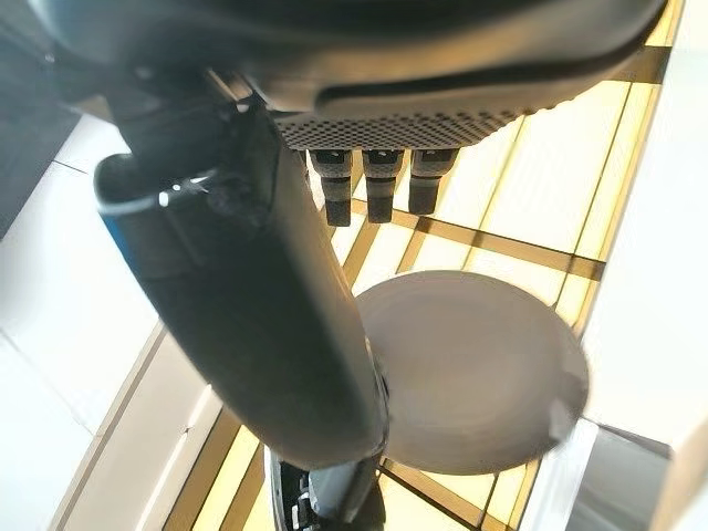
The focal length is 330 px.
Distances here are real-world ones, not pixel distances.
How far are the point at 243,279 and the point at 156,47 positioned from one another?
37 millimetres

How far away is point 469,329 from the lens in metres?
0.310

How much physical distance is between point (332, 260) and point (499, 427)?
0.273 m

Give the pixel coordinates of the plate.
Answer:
[477,375]

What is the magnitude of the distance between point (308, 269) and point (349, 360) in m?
0.028

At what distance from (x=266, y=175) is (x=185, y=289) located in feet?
0.083

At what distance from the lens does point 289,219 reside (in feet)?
0.201

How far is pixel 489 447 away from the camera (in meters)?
0.277

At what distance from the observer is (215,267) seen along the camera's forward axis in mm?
59

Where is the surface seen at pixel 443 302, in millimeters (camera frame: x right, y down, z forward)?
(87, 24, 324)

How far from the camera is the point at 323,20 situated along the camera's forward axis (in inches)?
1.74

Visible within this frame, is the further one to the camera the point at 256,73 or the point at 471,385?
the point at 471,385

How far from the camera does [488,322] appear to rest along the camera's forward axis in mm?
308

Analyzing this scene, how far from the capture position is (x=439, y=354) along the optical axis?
1.012 feet

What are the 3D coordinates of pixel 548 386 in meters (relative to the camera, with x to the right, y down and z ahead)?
(0.162, 0.091, 0.280)

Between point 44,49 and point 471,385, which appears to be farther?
point 471,385

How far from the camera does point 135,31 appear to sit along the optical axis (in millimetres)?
46

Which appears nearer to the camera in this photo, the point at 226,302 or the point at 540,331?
the point at 226,302
